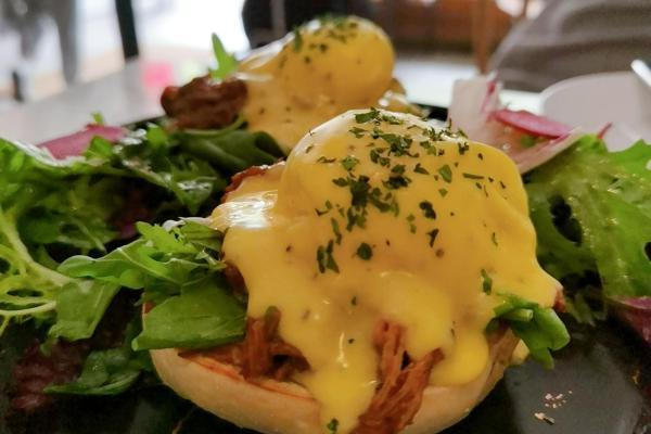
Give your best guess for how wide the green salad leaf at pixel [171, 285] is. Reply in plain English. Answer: That'd be about 1.3 inches.
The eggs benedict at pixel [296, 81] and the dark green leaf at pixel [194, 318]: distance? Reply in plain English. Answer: It comes to 5.8 inches.
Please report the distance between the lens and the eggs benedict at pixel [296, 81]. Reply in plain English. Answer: The eggs benedict at pixel [296, 81] sits about 15.4 inches away.
